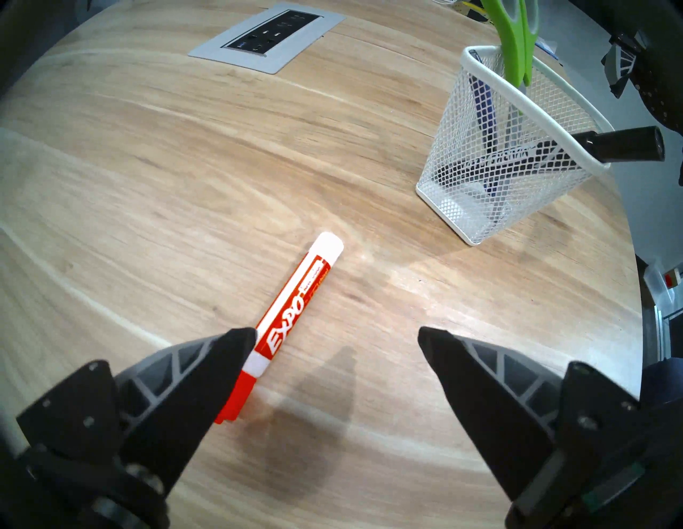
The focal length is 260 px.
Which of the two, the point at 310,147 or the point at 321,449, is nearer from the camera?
the point at 321,449

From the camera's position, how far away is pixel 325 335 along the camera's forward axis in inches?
6.05

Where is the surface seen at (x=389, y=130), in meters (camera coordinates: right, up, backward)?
(0.049, 0.128, -0.244)

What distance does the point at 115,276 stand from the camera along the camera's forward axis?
0.476 feet

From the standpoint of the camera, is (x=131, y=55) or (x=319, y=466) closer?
(x=319, y=466)

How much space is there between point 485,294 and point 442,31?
0.534m

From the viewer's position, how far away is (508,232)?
8.45 inches

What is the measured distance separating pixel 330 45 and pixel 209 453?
0.432 meters

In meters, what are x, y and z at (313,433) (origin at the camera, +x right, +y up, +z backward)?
(-0.014, -0.091, -0.131)

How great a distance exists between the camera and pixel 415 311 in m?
0.170

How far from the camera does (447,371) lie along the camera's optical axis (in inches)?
3.57

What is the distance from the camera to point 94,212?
0.523 ft

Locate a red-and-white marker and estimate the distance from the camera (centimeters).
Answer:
(295,313), 14.1 centimeters

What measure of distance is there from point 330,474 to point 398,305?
10.5 cm

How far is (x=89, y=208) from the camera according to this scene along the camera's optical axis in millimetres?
160

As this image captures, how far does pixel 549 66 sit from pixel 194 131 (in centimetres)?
82.6

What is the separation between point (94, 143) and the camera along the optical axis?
184 millimetres

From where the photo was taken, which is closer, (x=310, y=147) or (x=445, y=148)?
(x=445, y=148)
